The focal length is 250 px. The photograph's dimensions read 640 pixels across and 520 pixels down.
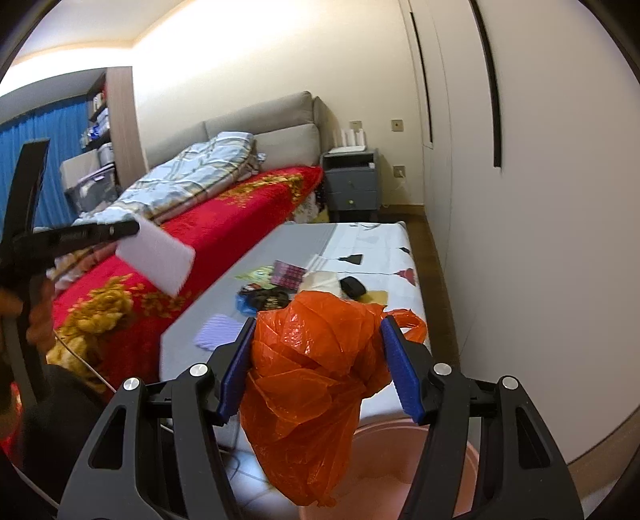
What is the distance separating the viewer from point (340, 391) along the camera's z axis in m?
0.09

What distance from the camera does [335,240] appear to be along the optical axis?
764 mm

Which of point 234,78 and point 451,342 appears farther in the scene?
point 234,78

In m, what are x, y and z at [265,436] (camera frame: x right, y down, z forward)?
(-0.022, 0.071, 0.080)

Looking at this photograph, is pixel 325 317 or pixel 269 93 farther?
pixel 269 93

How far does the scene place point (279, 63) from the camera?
4.496ft

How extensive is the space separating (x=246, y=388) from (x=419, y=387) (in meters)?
0.06

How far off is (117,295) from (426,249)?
1342 mm

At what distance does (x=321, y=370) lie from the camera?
0.277 ft

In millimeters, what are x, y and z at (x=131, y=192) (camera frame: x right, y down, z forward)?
(-1356, -503, 1324)

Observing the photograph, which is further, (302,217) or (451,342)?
(302,217)

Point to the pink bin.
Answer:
(468, 482)

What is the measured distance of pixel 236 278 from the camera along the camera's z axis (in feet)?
2.06

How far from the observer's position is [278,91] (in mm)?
1493

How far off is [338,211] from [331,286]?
1116 mm

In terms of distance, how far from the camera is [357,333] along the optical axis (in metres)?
0.10

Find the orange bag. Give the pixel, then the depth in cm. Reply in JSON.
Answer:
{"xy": [316, 384], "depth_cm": 8.0}

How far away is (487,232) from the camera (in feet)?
1.51

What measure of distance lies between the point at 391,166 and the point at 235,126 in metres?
1.15
